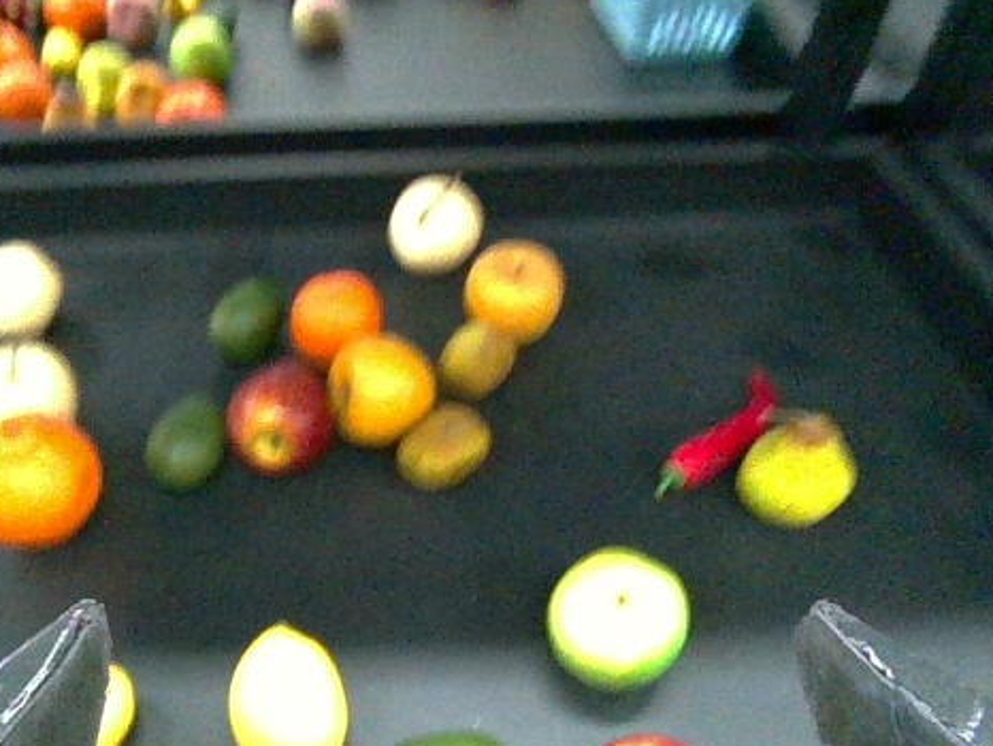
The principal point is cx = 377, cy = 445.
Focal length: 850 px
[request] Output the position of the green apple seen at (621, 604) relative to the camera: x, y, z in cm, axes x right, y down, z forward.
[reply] (14.8, 9.6, 51.2)
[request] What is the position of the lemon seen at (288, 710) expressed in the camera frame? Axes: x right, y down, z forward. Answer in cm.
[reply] (-5.0, 15.2, 48.4)
